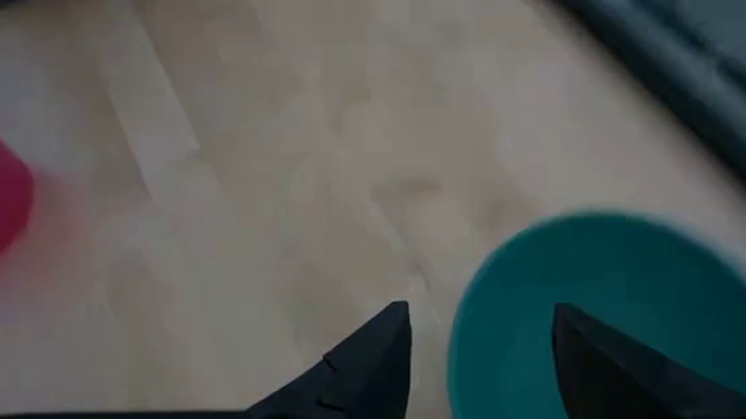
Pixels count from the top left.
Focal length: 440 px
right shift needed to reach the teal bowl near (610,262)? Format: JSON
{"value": true}
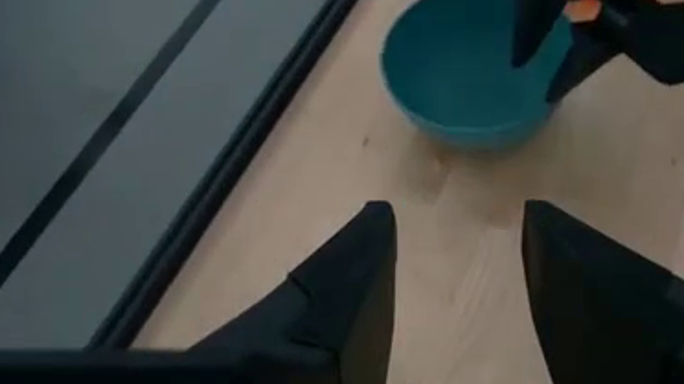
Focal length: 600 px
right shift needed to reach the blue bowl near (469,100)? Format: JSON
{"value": true}
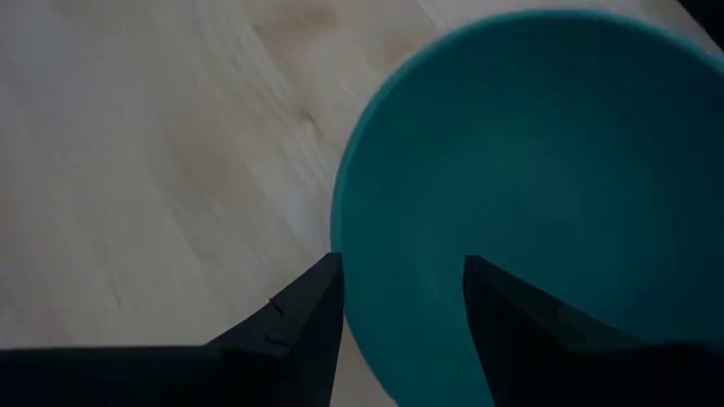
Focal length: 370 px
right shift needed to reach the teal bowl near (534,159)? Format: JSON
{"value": true}
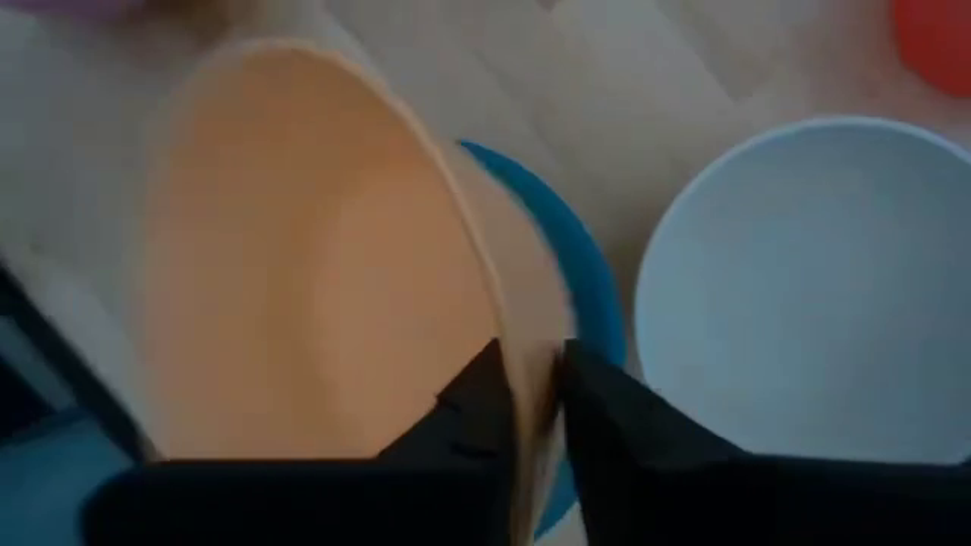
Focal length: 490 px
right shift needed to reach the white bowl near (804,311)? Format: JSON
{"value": true}
